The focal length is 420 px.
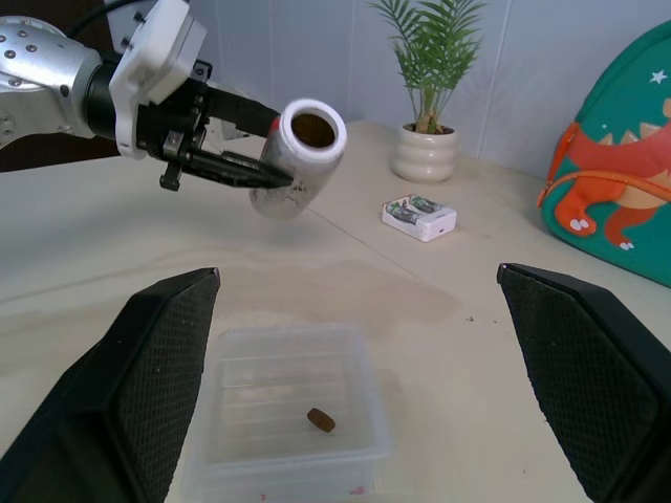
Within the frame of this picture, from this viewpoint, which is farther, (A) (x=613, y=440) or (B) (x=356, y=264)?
(B) (x=356, y=264)

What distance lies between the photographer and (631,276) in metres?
0.432

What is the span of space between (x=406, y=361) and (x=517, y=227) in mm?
297

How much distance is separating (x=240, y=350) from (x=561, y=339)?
10.58 inches

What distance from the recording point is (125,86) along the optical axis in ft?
0.787

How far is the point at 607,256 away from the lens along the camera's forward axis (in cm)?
44.9

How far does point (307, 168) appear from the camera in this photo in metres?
0.289

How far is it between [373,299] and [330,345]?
0.076m

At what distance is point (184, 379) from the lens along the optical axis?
3.09 inches

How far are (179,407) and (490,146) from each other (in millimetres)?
775

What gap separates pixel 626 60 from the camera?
449 millimetres

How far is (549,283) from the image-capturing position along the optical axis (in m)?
0.084

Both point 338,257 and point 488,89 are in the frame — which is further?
point 488,89

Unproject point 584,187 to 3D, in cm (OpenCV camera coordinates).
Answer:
(28.4, -6.8, 46.3)

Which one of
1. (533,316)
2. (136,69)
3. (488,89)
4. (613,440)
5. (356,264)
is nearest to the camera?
(613,440)

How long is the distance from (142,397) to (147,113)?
0.818ft

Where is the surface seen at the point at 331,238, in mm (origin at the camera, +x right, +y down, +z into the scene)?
(0, -11, 482)

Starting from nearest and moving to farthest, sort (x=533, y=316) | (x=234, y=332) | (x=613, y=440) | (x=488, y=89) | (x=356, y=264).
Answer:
(x=613, y=440)
(x=533, y=316)
(x=234, y=332)
(x=356, y=264)
(x=488, y=89)

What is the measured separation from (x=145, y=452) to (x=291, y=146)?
237 millimetres

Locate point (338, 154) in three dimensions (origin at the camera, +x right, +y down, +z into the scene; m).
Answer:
(0.004, -0.065, 0.290)

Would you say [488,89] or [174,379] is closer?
[174,379]

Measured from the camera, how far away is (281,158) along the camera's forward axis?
290 millimetres

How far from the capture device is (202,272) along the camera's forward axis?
0.310 feet
